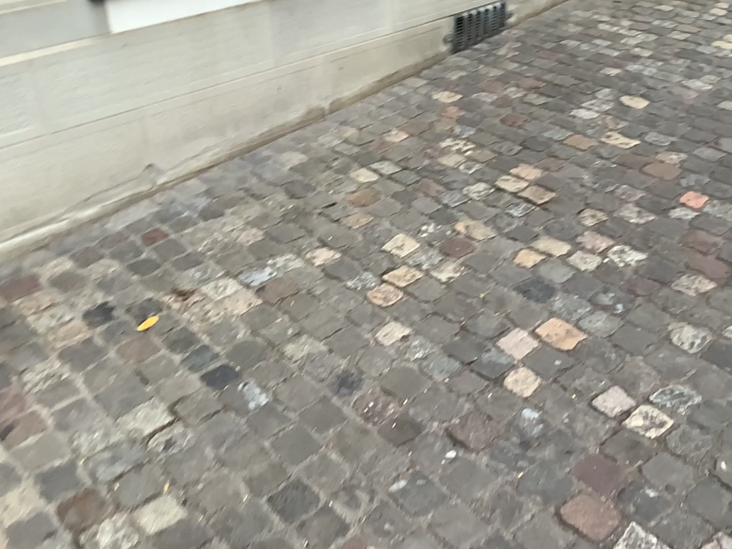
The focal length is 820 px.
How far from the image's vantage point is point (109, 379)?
201 cm

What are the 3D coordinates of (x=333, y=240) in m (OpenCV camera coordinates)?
(-0.10, -0.10, 2.49)

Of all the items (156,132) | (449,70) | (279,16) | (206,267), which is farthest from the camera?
(449,70)

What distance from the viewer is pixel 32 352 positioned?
2.12 meters

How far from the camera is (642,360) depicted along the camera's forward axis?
1.97 m

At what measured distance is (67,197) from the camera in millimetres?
2581

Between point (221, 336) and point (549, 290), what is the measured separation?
889 millimetres

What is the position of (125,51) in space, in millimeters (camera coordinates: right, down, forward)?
(-750, -694, 2545)

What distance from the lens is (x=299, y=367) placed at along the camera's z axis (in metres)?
2.01

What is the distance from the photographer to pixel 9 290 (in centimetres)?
235

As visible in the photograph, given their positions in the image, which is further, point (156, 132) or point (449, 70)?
point (449, 70)

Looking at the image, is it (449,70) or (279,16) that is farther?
(449,70)

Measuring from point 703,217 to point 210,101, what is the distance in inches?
65.4

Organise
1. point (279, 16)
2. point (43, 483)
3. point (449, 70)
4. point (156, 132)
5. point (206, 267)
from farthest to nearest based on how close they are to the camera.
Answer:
point (449, 70)
point (279, 16)
point (156, 132)
point (206, 267)
point (43, 483)

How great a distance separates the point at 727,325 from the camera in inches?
81.2

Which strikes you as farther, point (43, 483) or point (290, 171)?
point (290, 171)

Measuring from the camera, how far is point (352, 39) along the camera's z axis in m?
3.20

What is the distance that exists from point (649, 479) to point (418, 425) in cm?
50

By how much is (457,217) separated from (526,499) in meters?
1.11

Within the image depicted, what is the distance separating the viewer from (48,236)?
8.43ft

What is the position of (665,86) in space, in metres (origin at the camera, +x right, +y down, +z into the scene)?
(1.22, -0.77, 3.33)

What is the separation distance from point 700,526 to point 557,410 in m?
0.39

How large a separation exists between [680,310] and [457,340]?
0.60 m
